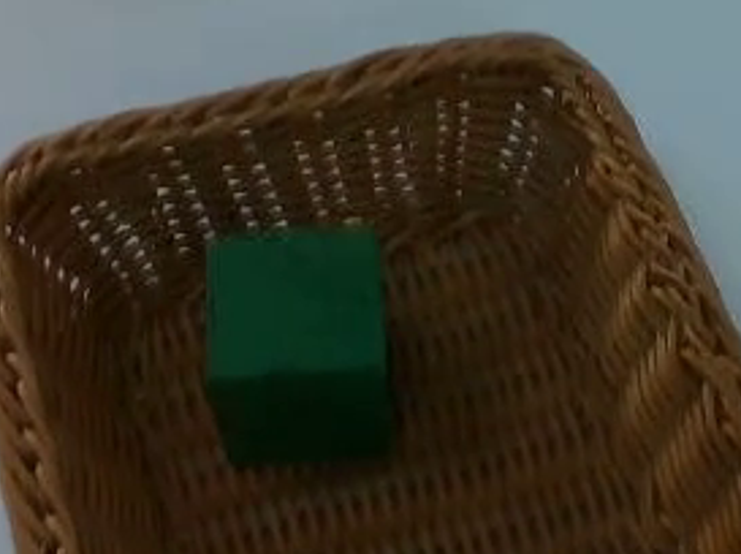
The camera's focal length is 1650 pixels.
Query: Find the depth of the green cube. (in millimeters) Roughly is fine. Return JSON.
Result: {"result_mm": 451}
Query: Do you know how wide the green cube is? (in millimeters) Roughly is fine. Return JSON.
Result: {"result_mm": 48}
